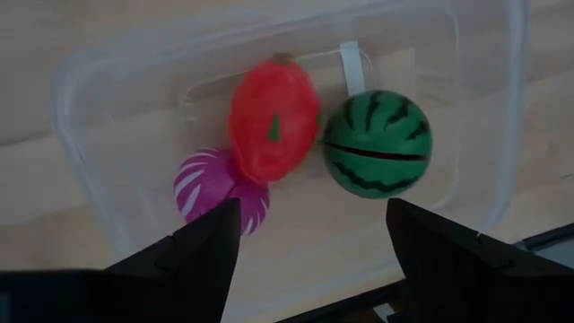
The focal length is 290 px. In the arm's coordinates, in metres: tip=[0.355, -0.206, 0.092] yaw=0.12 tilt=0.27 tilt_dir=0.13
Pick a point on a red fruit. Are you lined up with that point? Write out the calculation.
Red fruit: at (273, 121)
Going straight down, the gripper lands at: (284, 171)
Gap right in the picture ≈ -0.006 m
Gap up in the picture ≈ 0.026 m
Picture right, in the arm's axes = (cos(yaw), sin(yaw)) = (cos(0.12), sin(0.12)) = (0.993, 0.120)
Picture up, in the arm's axes = (-sin(yaw), cos(yaw)) = (-0.120, 0.993)
Move = gap right × picture right + gap up × picture up = -0.006 × (0.993, 0.120) + 0.026 × (-0.120, 0.993) = (-0.009, 0.025) m
Goal = tip + move = (0.355, -0.206) + (-0.009, 0.025) = (0.346, -0.181) m
Length of the move = √((-0.009)² + 0.025²) = 0.027 m
Lined up (within 0.02 m)? 0.027 ≥ 0.02, so no
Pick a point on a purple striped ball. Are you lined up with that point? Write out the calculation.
Purple striped ball: at (211, 187)
Going straight down, the gripper lands at: (284, 171)
Gap right in the picture ≈ -0.038 m
Gap up in the picture ≈ -0.008 m
Picture right, in the arm's axes = (cos(yaw), sin(yaw)) = (cos(0.12), sin(0.12)) = (0.993, 0.120)
Picture up, in the arm's axes = (-sin(yaw), cos(yaw)) = (-0.120, 0.993)
Move = gap right × picture right + gap up × picture up = -0.038 × (0.993, 0.120) + (-0.008) × (-0.120, 0.993) = (-0.037, -0.013) m
Goal = tip + move = (0.355, -0.206) + (-0.037, -0.013) = (0.318, -0.219) m
Length of the move = √((-0.037)² + (-0.013)²) = 0.039 m
Lined up (within 0.02 m)? 0.039 ≥ 0.02, so no
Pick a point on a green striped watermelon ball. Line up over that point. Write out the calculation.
Green striped watermelon ball: at (377, 143)
Going straight down, the gripper lands at: (284, 171)
Gap right in the picture ≈ 0.043 m
Gap up in the picture ≈ 0.015 m
Picture right, in the arm's axes = (cos(yaw), sin(yaw)) = (cos(0.12), sin(0.12)) = (0.993, 0.120)
Picture up, in the arm's axes = (-sin(yaw), cos(yaw)) = (-0.120, 0.993)
Move = gap right × picture right + gap up × picture up = 0.043 × (0.993, 0.120) + 0.015 × (-0.120, 0.993) = (0.041, 0.020) m
Goal = tip + move = (0.355, -0.206) + (0.041, 0.020) = (0.396, -0.186) m
Length of the move = √(0.041² + 0.020²) = 0.046 m
Lined up before the move (within 0.02 m)? 0.046 ≥ 0.02, so no
